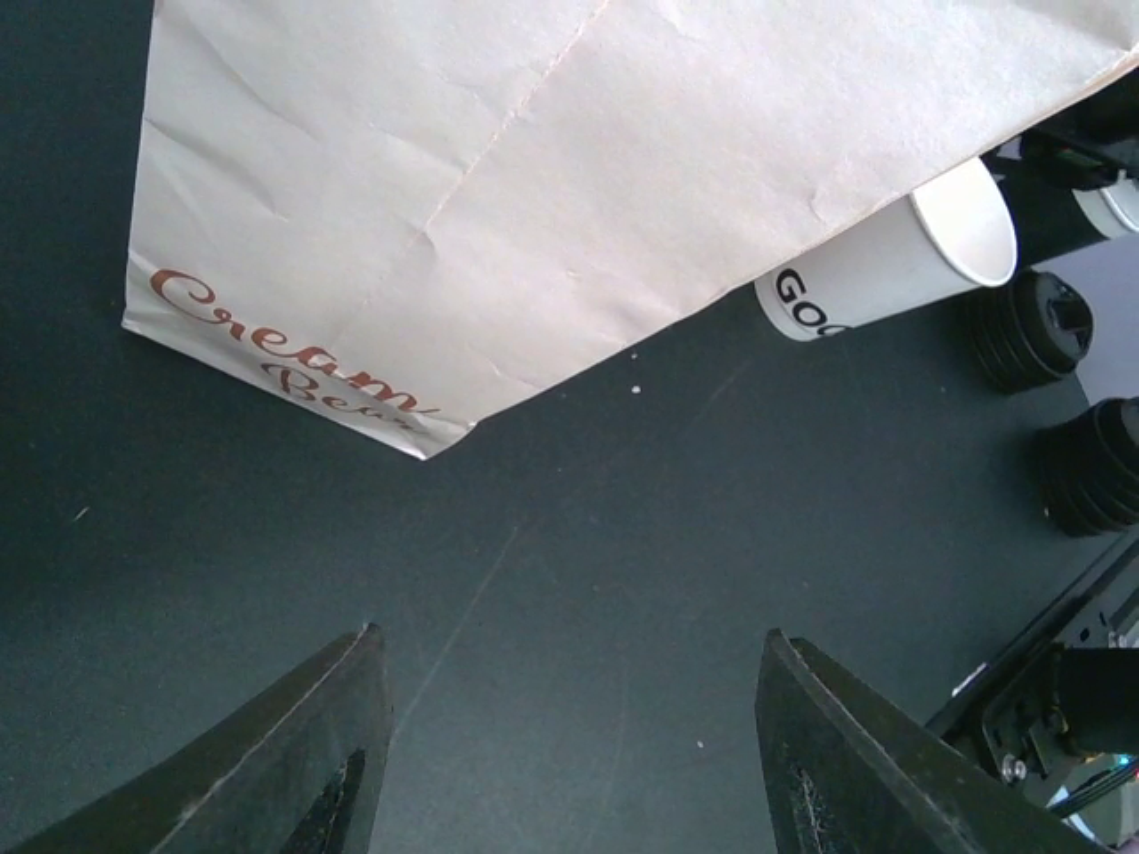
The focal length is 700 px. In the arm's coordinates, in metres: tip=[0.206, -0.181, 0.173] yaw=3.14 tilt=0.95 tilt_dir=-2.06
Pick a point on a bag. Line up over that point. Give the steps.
Bag: at (417, 209)
Where the gripper would land: (303, 682)
Offset right in the image ≈ -0.019 m (measured parallel to the ground, though from here the point appears right of the landing spot)
Offset up in the image ≈ 0.087 m
Image right, in the arm's axes = (cos(yaw), sin(yaw)) = (cos(3.14), sin(3.14)) = (-1.000, 0.002)
Image up, in the arm's axes = (-sin(yaw), cos(yaw)) = (-0.002, -1.000)
Move = offset right * image right + offset up * image up = -0.019 * (-1.000, 0.002) + 0.087 * (-0.002, -1.000) = (0.019, -0.087) m
New position = tip + move = (0.206, -0.181) + (0.019, -0.087) = (0.225, -0.268) m
Distance to move = sqrt(0.019^2 + (-0.087)^2) = 0.089 m
Lined up already (within 0.02 m)? 0.089 >= 0.02, so no
